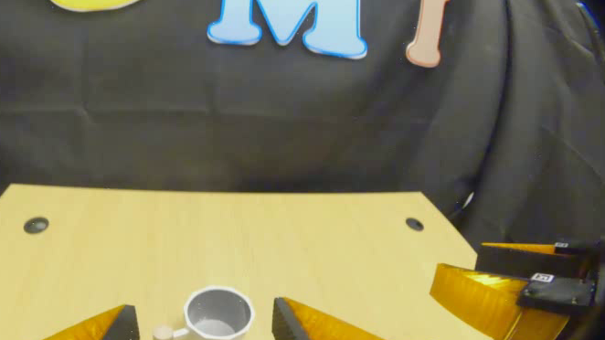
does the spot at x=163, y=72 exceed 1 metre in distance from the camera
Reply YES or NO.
NO
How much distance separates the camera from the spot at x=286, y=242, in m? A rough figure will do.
It's 0.61 metres away.
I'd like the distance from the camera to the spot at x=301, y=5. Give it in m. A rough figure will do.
The spot at x=301, y=5 sits about 0.65 metres away.
